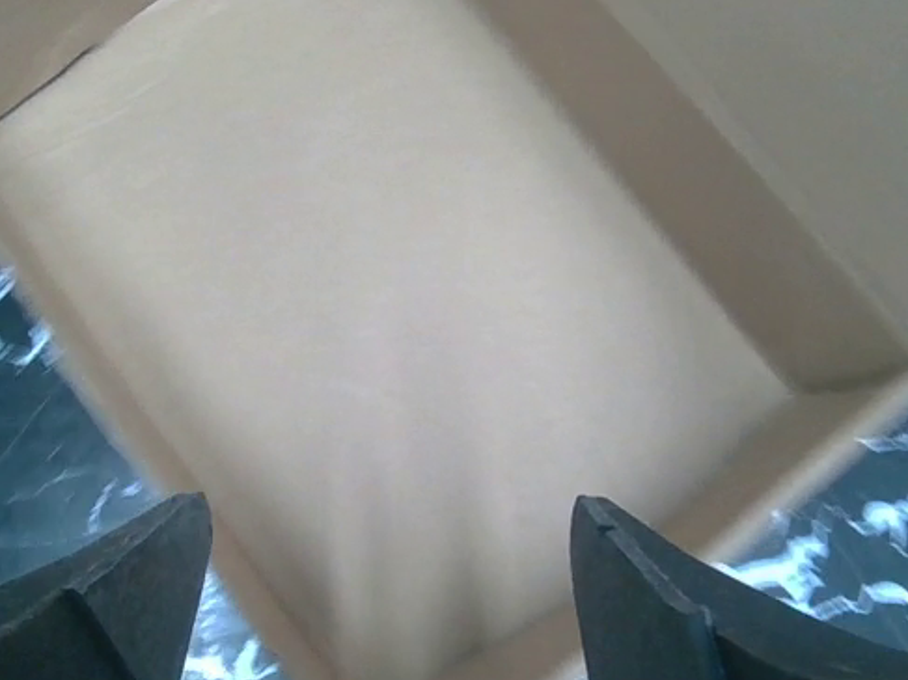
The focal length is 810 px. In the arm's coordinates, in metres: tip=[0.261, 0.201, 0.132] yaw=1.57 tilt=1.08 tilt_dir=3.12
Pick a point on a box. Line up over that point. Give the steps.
Box: at (481, 241)
Spot straight below the gripper: (387, 544)
Gap right in the image ≈ 0.033 m
Gap up in the image ≈ 0.103 m
Image right, in the arm's axes = (cos(yaw), sin(yaw)) = (cos(1.57), sin(1.57)) = (0.001, 1.000)
Image up, in the arm's axes = (-sin(yaw), cos(yaw)) = (-1.000, 0.001)
Move = gap right * image right + gap up * image up = 0.033 * (0.001, 1.000) + 0.103 * (-1.000, 0.001) = (-0.103, 0.033) m
Goal = tip + move = (0.261, 0.201) + (-0.103, 0.033) = (0.158, 0.234) m
Distance to move = sqrt((-0.103)^2 + 0.033^2) = 0.108 m
Lined up already (within 0.02 m)? 0.108 >= 0.02, so no
